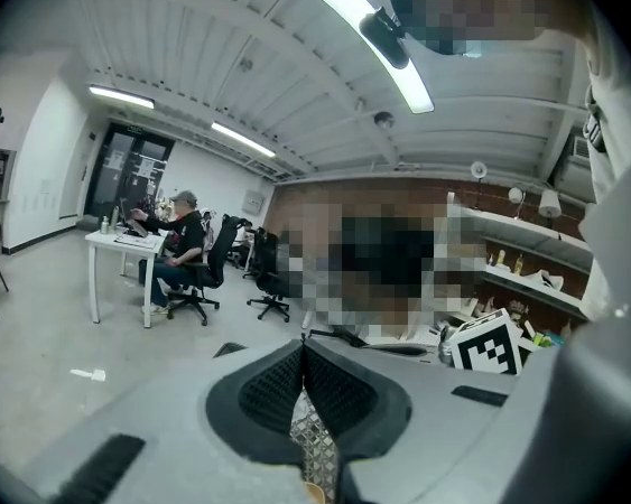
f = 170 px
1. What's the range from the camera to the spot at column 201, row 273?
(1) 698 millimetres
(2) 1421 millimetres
(2) 1421 millimetres
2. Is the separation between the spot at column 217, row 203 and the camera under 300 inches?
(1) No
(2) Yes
(2) Yes
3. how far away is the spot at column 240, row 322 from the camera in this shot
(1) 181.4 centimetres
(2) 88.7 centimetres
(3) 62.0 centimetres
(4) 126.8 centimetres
(1) 181.4 centimetres
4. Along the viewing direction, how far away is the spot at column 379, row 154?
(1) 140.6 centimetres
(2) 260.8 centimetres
(2) 260.8 centimetres
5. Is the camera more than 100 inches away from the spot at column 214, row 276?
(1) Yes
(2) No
(2) No
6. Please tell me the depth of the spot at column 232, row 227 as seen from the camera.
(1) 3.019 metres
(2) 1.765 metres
(2) 1.765 metres
